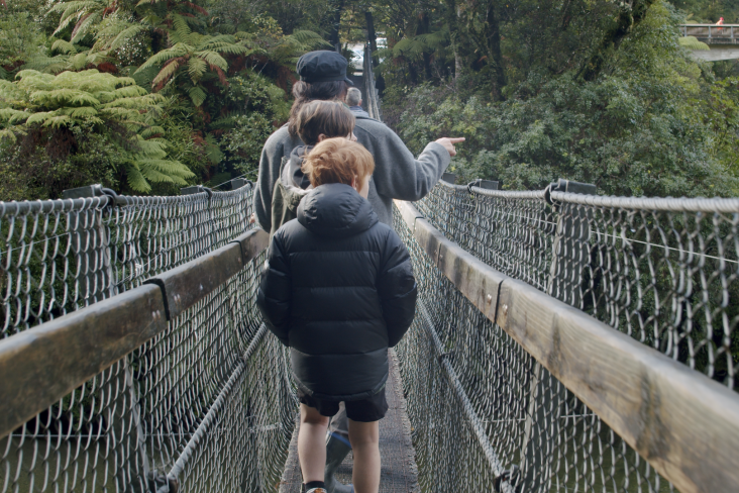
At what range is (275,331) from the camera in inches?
68.9

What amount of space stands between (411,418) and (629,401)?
98.5 inches

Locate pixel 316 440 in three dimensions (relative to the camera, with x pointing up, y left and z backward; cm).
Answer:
(-66, 18, -188)

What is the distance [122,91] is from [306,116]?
661 centimetres

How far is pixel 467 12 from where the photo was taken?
12906 millimetres

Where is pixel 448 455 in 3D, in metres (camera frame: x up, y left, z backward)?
(-0.76, -0.29, -2.00)

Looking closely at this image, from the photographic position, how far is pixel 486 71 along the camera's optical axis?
1362 cm

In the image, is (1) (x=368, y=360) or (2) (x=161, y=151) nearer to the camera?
(1) (x=368, y=360)

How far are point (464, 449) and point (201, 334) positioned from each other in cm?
92

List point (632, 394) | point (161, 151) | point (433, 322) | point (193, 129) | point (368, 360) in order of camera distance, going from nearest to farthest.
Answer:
point (632, 394)
point (368, 360)
point (433, 322)
point (161, 151)
point (193, 129)

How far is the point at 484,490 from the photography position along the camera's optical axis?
1.51 m

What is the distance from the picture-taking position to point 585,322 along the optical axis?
2.70 feet

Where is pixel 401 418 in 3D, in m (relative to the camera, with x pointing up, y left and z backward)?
(-0.95, -0.18, -3.03)

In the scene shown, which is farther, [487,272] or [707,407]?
[487,272]

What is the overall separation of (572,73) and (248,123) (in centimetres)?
669

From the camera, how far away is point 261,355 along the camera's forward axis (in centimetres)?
265

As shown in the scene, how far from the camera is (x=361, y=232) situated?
167cm

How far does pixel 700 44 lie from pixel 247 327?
20.7m

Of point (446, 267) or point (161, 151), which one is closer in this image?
point (446, 267)

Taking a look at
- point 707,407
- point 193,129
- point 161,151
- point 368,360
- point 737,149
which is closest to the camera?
point 707,407

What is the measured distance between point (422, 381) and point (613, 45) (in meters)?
11.0

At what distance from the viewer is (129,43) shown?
33.7 ft

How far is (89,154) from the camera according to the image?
6.68 metres
